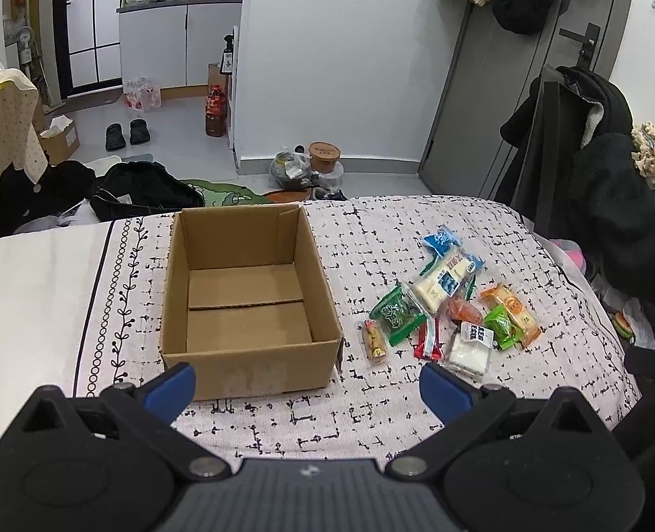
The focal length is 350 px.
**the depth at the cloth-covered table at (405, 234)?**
Roughly 560 millimetres from the viewpoint.

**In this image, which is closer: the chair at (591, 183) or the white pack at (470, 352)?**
The white pack is nearer.

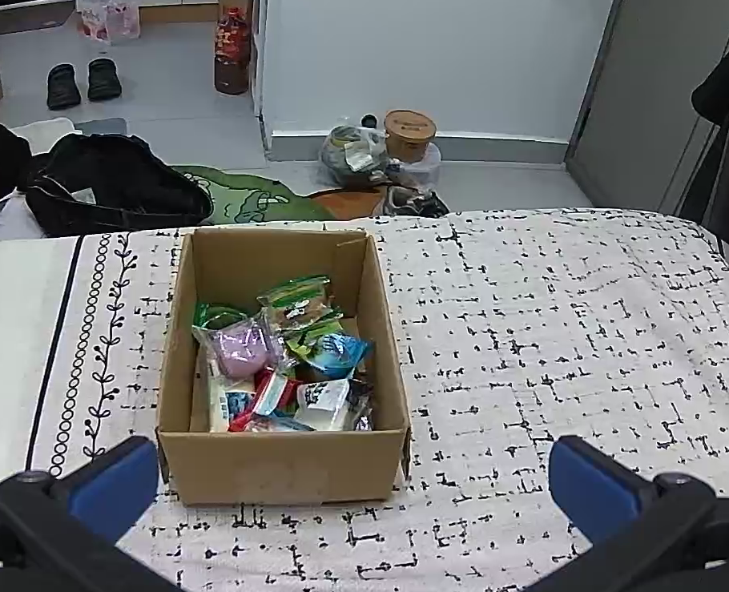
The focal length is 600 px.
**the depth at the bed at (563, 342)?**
Roughly 557 millimetres from the viewpoint.

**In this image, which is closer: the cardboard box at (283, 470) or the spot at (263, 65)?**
The cardboard box at (283, 470) is nearer.

